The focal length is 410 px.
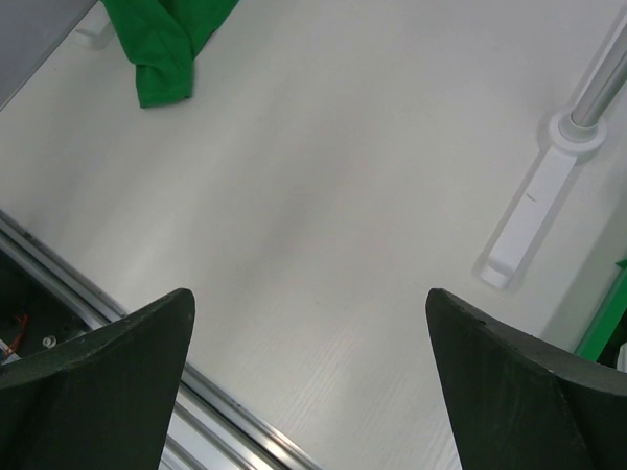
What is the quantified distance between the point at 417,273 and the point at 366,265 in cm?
5.3

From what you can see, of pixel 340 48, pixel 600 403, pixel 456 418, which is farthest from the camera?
pixel 340 48

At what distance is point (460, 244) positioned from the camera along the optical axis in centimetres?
42.1

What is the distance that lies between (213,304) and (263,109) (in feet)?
0.808

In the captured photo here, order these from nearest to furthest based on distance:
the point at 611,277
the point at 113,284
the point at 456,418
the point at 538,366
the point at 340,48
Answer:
the point at 538,366, the point at 456,418, the point at 611,277, the point at 113,284, the point at 340,48

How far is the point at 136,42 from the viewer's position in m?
0.524

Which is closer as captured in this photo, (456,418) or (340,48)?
(456,418)

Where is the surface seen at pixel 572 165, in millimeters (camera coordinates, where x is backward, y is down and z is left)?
(-406, -70, -261)

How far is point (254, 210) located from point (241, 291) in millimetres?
94

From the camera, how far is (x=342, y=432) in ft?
1.266

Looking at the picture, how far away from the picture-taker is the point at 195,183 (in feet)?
1.630

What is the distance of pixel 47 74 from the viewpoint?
59.6 cm

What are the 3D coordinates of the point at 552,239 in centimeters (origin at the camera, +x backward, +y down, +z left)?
(-40.6, 0.5, -24.1)

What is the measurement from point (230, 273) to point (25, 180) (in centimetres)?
32.5

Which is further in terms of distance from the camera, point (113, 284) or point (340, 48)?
point (340, 48)

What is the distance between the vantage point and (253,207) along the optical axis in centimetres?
47.4

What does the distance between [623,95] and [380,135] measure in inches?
10.42

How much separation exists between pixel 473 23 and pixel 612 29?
0.500 ft

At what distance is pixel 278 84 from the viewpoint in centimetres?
52.0

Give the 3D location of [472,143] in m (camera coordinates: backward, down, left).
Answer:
(-0.451, -0.101, -0.177)

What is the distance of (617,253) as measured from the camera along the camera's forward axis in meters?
0.392

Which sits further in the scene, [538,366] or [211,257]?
[211,257]

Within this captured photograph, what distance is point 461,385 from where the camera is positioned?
0.114 m
